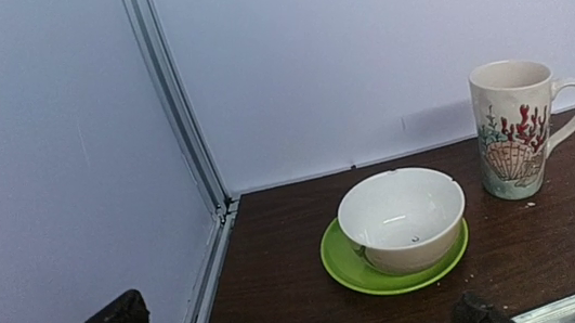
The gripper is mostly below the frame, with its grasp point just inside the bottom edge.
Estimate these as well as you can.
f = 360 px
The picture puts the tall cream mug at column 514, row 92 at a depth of 30.0 centimeters.
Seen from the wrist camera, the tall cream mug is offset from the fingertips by 20.2 centimeters to the right.
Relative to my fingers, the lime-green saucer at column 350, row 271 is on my right.
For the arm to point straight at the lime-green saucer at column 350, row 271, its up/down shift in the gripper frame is 17.5 centimeters down.
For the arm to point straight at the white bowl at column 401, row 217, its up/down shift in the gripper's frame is 14.6 centimeters down.
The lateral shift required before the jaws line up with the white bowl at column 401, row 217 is 10.5 centimeters to the right.
